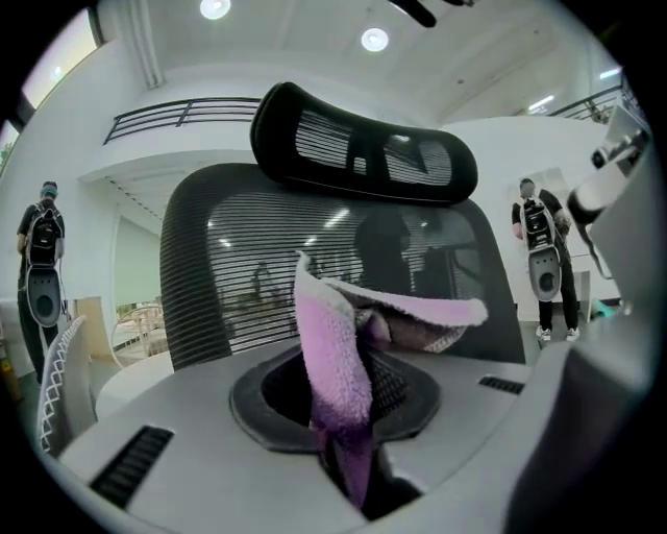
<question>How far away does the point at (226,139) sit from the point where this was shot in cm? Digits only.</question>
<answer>120</answer>
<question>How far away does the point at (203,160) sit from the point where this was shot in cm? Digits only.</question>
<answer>124</answer>
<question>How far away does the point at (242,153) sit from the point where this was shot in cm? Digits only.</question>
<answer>133</answer>
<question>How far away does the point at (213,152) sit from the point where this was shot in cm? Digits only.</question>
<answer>118</answer>
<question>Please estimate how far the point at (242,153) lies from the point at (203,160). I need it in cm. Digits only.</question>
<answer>46</answer>
